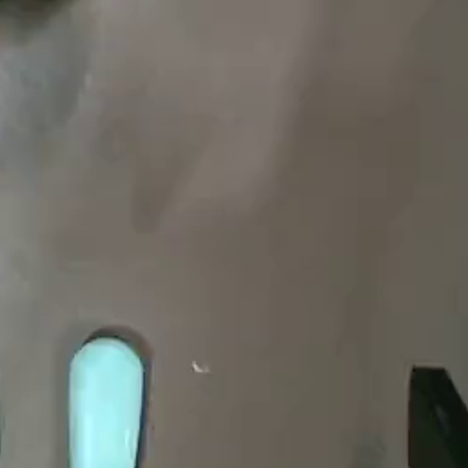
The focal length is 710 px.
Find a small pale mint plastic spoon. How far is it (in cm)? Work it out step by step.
Pixel: (106, 385)
Edge pixels: (71, 456), (136, 456)
Size in the image = 136 - 71 = 65 px
Actual size ≈ 2.1 cm
Depth = focal length · actual size / size in the image = 710 · 2.1 / 65 = 22.9 cm
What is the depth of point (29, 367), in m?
0.23
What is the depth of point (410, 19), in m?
0.21
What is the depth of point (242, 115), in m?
0.21
